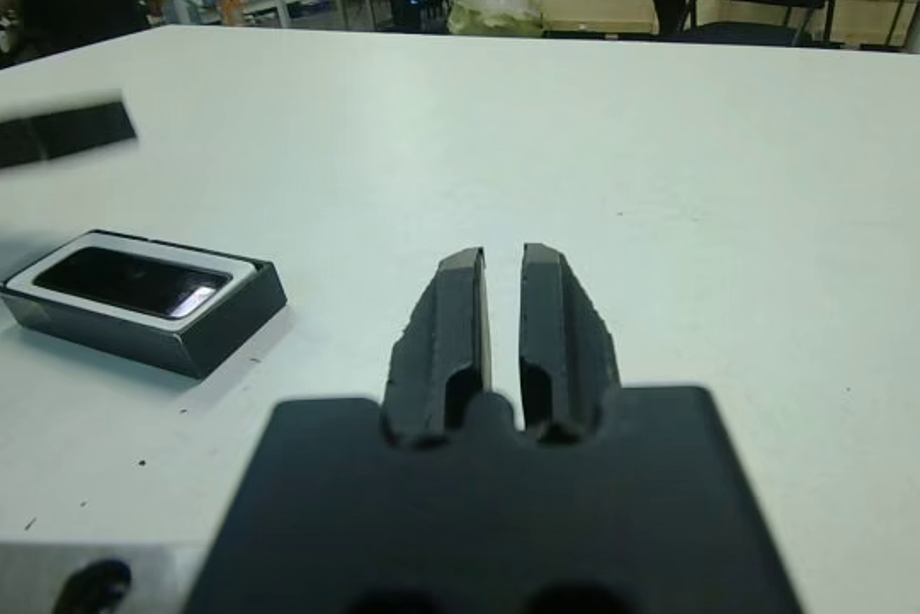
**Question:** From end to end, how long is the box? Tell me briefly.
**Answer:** I'd say 11.1 centimeters.

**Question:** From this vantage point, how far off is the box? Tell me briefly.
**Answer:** 18.1 centimeters, roughly.

